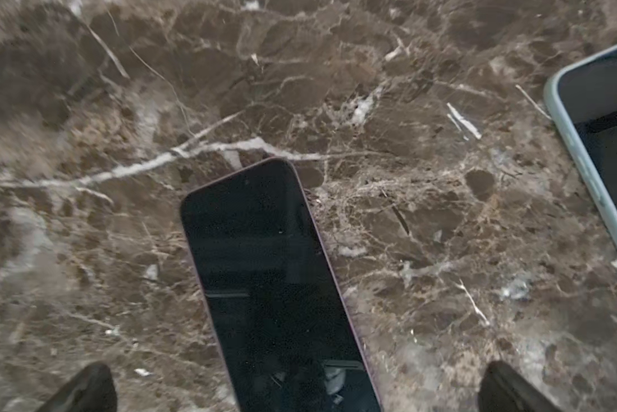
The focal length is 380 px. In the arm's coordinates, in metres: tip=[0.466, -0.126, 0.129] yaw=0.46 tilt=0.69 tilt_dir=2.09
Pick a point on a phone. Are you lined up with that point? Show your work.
Phone: pixel (278, 315)
Spot straight below the gripper: (301, 319)
Offset right in the picture ≈ -0.013 m
Offset up in the picture ≈ 0.002 m
Picture right, in the arm's axes = (cos(yaw), sin(yaw)) = (cos(0.46), sin(0.46)) = (0.896, 0.444)
Picture up, in the arm's axes = (-sin(yaw), cos(yaw)) = (-0.444, 0.896)
Move = offset right · picture right + offset up · picture up = -0.013 · (0.896, 0.444) + 0.002 · (-0.444, 0.896) = (-0.013, -0.004) m
Goal = tip + move = (0.466, -0.126) + (-0.013, -0.004) = (0.453, -0.130) m
Distance to move = √((-0.013)² + (-0.004)²) = 0.014 m
Lined up (within 0.02 m)? 0.014 < 0.02, so yes
